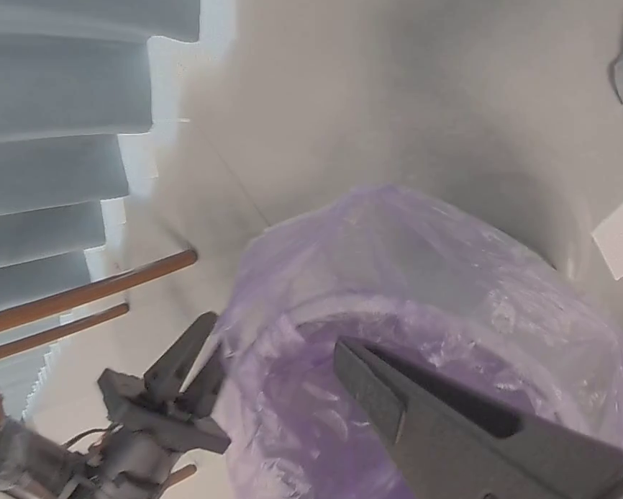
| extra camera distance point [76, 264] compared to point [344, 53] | 18 in. |
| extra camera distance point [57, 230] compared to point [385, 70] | 12 in. |
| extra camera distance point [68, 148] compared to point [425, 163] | 6 in. |
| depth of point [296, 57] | 16 in. |
